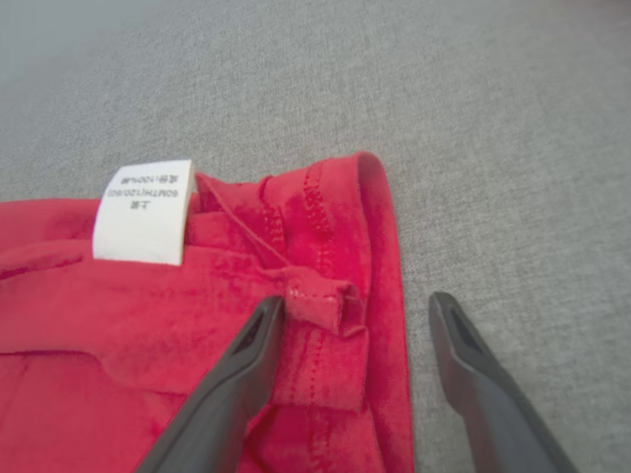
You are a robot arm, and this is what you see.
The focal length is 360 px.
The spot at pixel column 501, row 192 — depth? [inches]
About 4.0 inches.
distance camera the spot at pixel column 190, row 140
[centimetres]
Estimated at 16.7 centimetres.
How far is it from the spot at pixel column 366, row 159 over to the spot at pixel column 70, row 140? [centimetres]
~19.0 centimetres
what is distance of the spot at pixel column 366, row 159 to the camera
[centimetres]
Maybe 10.9 centimetres.
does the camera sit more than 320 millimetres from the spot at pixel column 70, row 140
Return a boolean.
False
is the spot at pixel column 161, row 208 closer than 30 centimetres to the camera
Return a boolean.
True
